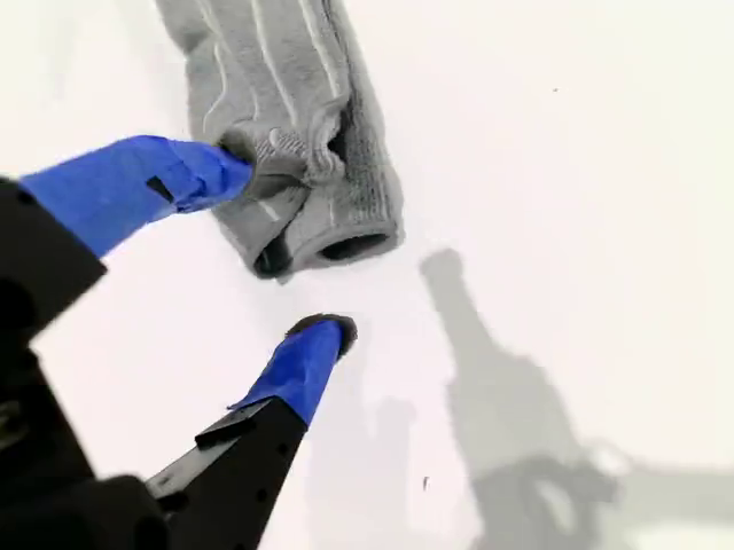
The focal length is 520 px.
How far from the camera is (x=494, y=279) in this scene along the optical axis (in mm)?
193

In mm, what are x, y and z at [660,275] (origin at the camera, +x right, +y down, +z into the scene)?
(89, 0, 160)

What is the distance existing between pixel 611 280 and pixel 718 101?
5.9 centimetres

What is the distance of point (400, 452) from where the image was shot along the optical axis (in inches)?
8.95

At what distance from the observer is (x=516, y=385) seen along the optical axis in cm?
19.0

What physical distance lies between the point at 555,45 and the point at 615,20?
0.74 inches

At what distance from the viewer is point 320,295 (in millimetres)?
249

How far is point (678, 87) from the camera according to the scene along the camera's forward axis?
15.2 centimetres

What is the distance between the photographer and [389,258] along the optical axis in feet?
0.727

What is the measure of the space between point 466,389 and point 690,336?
0.263 ft

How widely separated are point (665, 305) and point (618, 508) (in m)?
0.070

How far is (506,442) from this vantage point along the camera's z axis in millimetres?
194

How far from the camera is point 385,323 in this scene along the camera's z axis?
22.6cm

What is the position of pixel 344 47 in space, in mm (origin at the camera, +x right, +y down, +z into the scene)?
(-11, -95, 217)

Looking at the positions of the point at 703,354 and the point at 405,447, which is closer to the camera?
the point at 703,354

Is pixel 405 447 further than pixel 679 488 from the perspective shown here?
Yes

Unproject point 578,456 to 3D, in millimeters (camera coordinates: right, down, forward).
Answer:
(71, 63, 179)

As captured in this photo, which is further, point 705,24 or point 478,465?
point 478,465

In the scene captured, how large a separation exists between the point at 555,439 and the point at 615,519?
31 millimetres

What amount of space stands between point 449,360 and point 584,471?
61 mm

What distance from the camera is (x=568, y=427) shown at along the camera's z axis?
0.588ft
